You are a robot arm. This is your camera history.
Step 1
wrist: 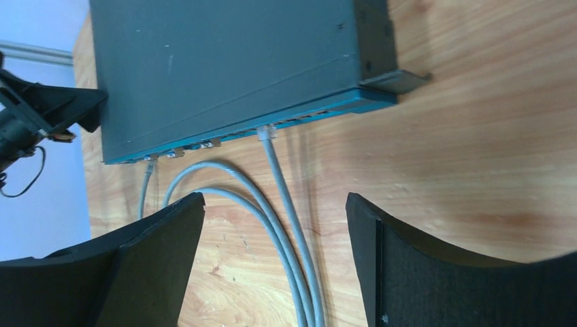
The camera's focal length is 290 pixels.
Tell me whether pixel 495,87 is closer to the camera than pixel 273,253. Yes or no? Yes.
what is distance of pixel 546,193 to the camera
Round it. 12 centimetres.
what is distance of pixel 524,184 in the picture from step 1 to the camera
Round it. 12 centimetres.
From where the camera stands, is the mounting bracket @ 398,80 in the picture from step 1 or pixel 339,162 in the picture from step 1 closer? The mounting bracket @ 398,80 in the picture from step 1.
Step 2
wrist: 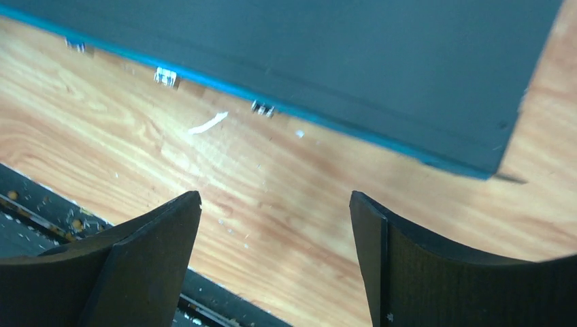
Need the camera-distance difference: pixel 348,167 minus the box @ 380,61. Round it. 5 centimetres.
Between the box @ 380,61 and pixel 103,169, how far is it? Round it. 22 centimetres.
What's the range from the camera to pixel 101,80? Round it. 23 centimetres.
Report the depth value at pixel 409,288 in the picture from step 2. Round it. 8 centimetres.
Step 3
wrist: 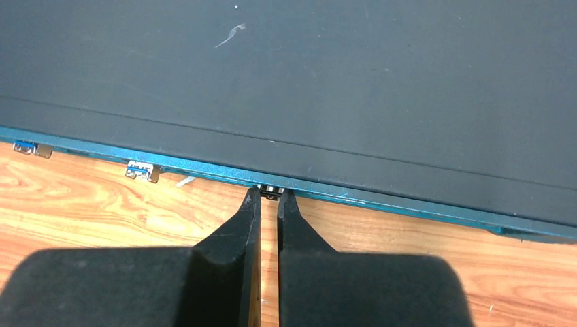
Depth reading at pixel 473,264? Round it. 16 centimetres.
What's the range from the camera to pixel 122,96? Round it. 15 centimetres.
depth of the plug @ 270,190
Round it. 14 centimetres.
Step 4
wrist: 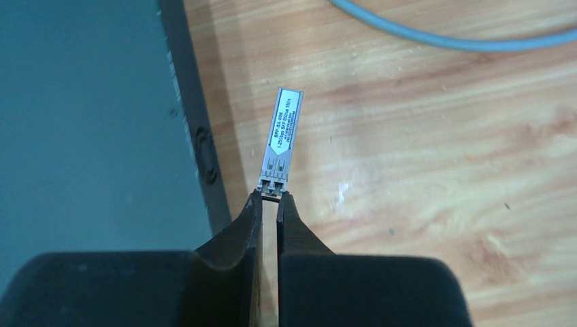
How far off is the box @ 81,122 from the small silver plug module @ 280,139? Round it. 12 centimetres.
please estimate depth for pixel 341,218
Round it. 21 centimetres.
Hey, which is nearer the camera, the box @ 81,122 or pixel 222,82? The box @ 81,122.
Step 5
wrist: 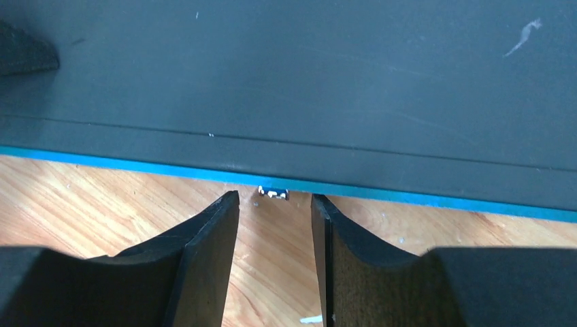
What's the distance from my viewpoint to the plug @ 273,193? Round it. 14 centimetres.
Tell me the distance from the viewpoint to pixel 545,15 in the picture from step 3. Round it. 16 centimetres.
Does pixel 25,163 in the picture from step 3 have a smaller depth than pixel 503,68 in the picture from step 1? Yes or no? No.
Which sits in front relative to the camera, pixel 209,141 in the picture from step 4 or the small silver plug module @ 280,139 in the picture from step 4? The small silver plug module @ 280,139 in the picture from step 4.
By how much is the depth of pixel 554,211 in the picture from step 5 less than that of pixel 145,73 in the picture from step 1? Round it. 19 centimetres.
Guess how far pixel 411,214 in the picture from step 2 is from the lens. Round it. 22 centimetres.
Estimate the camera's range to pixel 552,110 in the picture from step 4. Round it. 19 centimetres.
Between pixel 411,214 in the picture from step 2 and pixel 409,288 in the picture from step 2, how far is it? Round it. 16 centimetres.
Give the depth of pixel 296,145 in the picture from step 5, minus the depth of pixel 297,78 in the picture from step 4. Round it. -7 centimetres.
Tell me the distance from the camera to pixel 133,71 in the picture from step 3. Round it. 15 centimetres.
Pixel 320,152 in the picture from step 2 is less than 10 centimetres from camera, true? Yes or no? No.
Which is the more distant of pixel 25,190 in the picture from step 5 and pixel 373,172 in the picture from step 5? Pixel 25,190 in the picture from step 5.
